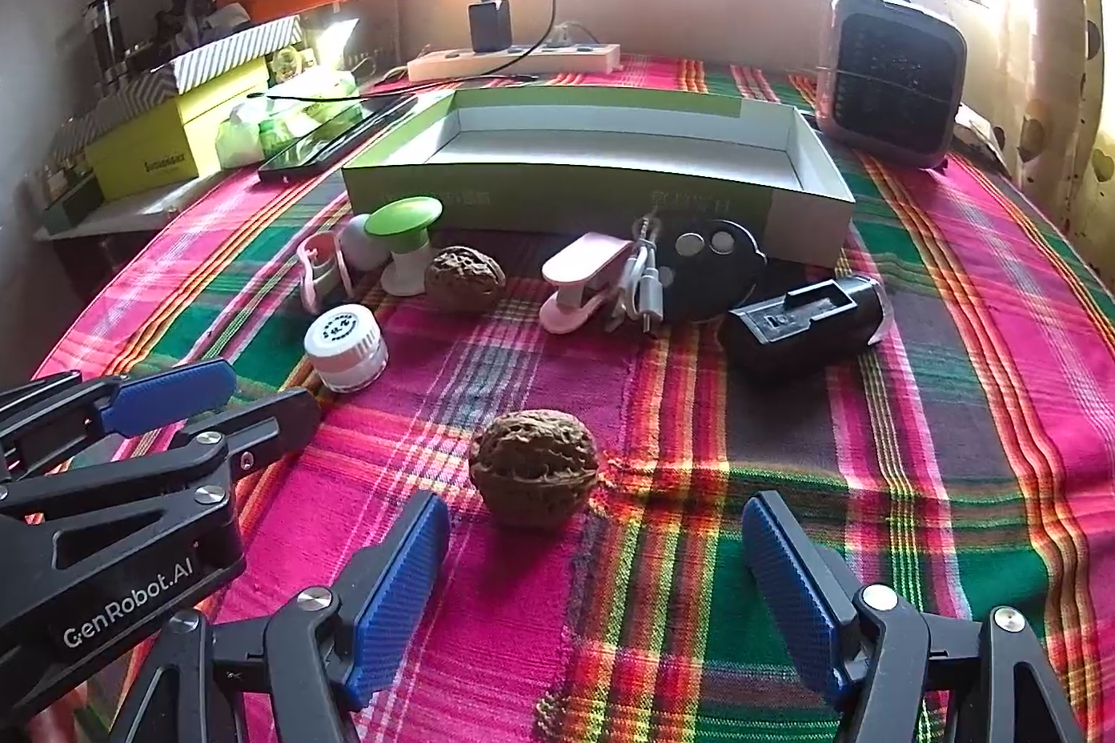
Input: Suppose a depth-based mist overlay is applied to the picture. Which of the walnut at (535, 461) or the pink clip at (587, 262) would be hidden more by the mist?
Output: The pink clip.
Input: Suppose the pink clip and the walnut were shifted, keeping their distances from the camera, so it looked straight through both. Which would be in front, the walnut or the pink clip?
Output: The walnut.
